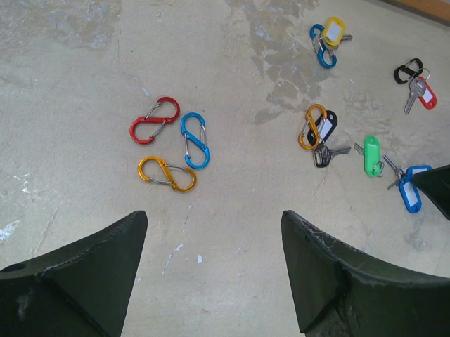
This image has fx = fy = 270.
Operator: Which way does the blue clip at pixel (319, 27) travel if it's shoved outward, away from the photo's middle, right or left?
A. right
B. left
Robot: A.
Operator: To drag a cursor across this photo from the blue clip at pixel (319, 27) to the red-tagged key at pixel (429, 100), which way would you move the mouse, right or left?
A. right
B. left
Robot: A.
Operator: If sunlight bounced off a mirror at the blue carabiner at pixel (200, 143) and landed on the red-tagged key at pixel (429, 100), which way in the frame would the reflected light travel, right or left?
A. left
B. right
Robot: B.
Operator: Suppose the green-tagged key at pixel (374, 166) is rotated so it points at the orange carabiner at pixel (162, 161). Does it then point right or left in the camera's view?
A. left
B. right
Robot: A.
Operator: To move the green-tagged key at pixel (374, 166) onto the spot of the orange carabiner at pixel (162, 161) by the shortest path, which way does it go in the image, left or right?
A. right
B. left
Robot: B.
